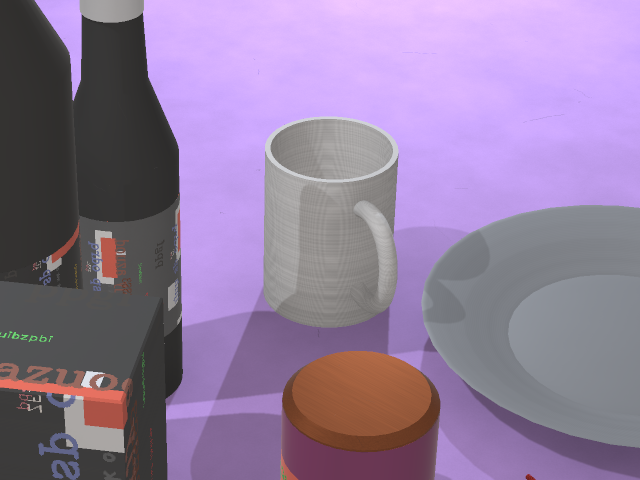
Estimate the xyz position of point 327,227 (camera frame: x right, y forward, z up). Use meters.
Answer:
(0.004, 0.938, 0.007)

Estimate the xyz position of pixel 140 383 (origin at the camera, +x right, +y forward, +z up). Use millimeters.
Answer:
(-61, 596, -49)

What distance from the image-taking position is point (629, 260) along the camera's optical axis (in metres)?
1.026

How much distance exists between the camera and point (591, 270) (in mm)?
1021

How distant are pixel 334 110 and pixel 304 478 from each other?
50.5 centimetres

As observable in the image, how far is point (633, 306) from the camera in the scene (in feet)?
3.257

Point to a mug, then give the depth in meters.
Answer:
(330, 221), 0.936 meters

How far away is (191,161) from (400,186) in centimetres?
13.6

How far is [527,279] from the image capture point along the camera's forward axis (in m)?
1.008

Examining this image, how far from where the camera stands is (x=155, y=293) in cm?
87.5

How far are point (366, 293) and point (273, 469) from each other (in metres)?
0.130

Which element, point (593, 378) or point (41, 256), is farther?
point (593, 378)

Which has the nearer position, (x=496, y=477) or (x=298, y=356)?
(x=496, y=477)

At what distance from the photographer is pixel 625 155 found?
1.148 metres

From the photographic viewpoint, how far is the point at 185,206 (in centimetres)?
107.8

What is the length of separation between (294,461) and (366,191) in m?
0.244

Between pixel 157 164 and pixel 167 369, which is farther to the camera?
pixel 167 369

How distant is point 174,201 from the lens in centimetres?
86.2
